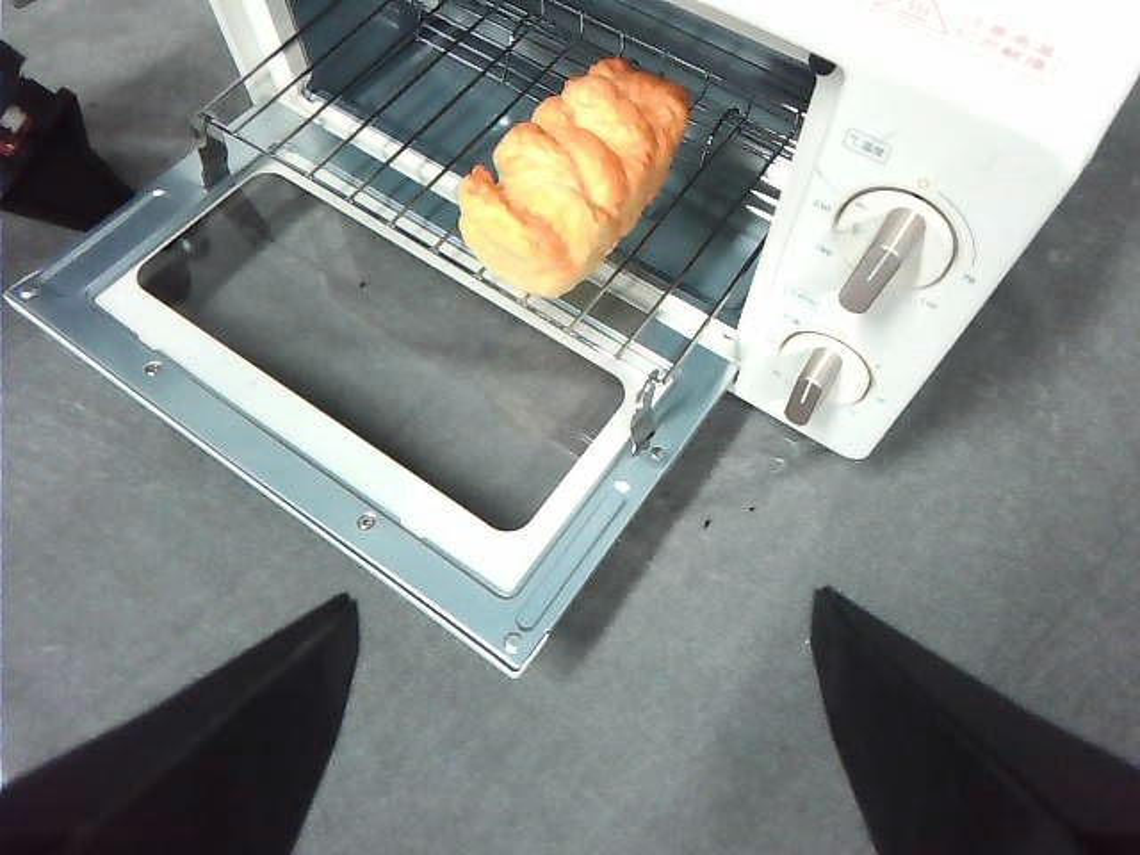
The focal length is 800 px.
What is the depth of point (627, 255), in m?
0.36
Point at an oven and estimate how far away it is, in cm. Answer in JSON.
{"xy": [287, 298], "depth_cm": 41.4}
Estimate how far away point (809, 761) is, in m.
0.32
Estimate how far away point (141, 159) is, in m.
0.46
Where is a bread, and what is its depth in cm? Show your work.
Location: (579, 168)
Edges: (487, 266), (666, 80)
Apparent size = √((666 − 487)² + (266 − 80)²) = 258 px
Physical size ≈ 10.6 cm
Depth = focal length × physical size / apparent size = 800 × 10.6 / 258 = 32.9 cm
